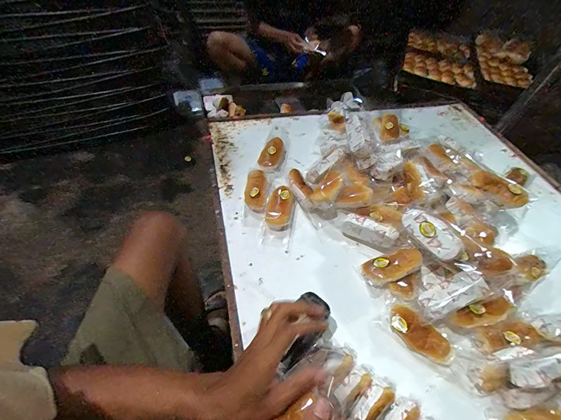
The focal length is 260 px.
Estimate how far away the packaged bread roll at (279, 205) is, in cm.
77.6
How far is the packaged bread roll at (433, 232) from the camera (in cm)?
61.0
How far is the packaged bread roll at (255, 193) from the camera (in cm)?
80.6
